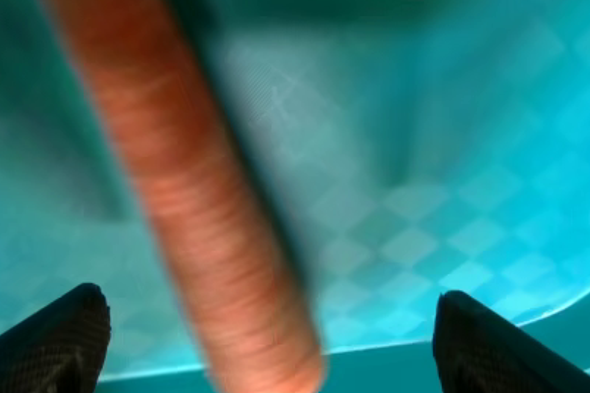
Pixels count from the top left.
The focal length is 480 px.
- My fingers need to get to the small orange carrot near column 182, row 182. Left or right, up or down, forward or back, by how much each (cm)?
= 1.7 to the left, 2.4 up, 0.9 forward
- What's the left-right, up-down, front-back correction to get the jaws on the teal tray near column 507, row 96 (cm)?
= 4.9 to the right, 3.8 up, 2.0 forward
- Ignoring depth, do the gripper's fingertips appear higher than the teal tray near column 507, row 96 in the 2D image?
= no
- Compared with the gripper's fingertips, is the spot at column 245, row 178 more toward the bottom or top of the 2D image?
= top
